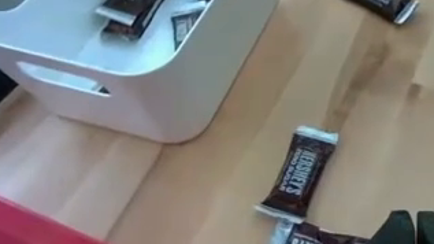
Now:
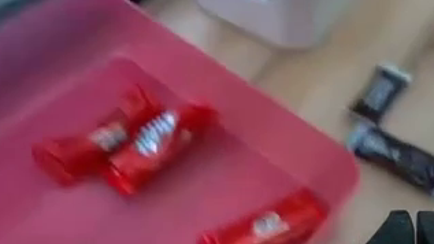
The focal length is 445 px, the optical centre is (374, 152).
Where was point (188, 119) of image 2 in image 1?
out of view
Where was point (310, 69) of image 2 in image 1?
[206, 160]
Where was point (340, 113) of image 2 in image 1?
[252, 214]
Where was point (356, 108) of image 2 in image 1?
[273, 201]
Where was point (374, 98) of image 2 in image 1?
[294, 179]
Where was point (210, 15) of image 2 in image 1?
[67, 120]
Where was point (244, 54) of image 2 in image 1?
[117, 162]
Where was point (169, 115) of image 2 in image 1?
out of view
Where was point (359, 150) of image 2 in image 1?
out of view
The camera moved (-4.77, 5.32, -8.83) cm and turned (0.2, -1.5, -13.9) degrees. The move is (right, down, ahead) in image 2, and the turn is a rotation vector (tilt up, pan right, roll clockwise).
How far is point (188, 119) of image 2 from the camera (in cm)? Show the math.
Same point in image 1: out of view, so can't triangulate
Depth by eye ~ 32.3 cm
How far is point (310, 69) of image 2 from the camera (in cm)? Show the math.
Same point in image 1: (206, 160)
Lens distortion: small
Corrected for the turn = (206, 160) rotated by (-0.2, 1.5, 13.9) degrees = (222, 123)
Disparity in x = 222 - 310 = -88 px
Pixels from centre = 222 - 374 = -152 px
Depth = (focal length * move right - pixels from centre * move ahead) / disparity = (445 * (-4.77) - (-152) * (-8.83)) / (-88) = (-2122.65 - 1342.16) / (-88) = -3464.81 / (-88) = 39.4 cm
